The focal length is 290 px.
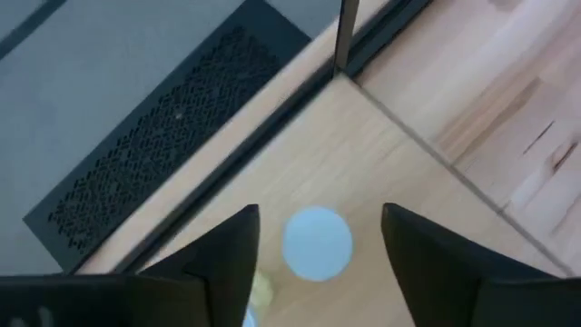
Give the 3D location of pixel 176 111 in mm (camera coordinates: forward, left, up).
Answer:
(548, 218, 103)

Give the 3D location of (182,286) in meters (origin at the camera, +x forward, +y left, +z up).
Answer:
(0.050, 0.019, -0.020)

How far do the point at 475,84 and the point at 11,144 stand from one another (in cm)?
162.3

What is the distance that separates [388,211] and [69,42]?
63.83 inches

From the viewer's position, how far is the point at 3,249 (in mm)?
1113

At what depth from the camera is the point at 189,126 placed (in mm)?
540

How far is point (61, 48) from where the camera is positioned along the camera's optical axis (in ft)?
4.107

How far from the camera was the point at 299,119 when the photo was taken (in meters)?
0.180

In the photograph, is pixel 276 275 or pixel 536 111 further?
pixel 536 111

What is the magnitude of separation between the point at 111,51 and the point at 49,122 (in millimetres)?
385

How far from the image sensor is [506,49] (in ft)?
0.729

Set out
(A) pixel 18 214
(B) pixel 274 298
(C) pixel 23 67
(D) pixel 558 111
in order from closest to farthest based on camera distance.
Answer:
(B) pixel 274 298, (D) pixel 558 111, (A) pixel 18 214, (C) pixel 23 67

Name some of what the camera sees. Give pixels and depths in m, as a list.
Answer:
- blue lid (317, 242): 0.107 m

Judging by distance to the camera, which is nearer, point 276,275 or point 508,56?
point 276,275

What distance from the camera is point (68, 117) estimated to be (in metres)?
1.189

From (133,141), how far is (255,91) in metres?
0.245

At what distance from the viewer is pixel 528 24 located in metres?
0.224

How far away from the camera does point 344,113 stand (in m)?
0.178
